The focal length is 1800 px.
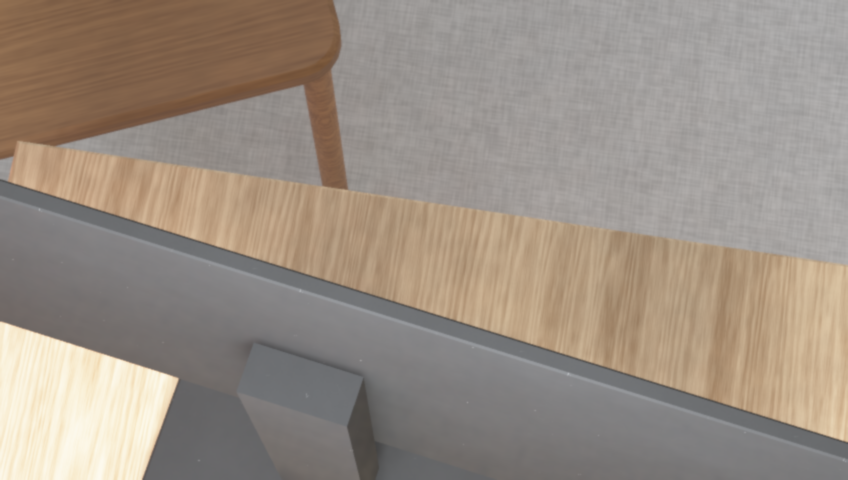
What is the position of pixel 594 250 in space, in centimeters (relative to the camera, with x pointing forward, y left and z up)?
(116.2, -11.0, -0.7)

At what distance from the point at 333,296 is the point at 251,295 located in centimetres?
5.2

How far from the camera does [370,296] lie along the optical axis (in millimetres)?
733

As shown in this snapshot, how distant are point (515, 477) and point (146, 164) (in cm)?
34.6

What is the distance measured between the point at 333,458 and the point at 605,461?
162mm

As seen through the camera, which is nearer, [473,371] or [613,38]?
[473,371]

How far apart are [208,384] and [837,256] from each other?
1182 mm

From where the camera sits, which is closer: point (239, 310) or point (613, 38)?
point (239, 310)

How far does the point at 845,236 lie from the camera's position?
205.4 cm

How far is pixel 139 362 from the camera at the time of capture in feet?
3.381

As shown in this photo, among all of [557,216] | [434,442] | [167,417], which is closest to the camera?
[434,442]

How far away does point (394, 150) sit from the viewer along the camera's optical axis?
2.085 meters

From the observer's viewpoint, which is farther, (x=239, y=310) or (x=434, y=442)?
(x=434, y=442)

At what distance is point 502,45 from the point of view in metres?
2.122

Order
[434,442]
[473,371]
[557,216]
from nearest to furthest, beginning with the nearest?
[473,371] < [434,442] < [557,216]

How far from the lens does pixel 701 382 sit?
1.137 metres

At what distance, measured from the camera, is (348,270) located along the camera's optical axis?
115.9 centimetres

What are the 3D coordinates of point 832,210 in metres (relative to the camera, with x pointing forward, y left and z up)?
(2.063, -0.467, 0.034)

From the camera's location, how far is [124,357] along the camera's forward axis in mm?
1031

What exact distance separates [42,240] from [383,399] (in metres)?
0.197

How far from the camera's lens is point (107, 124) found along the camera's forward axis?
1.612 m

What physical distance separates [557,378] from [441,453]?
274 millimetres

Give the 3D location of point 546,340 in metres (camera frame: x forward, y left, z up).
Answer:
(1.145, -0.078, -0.064)
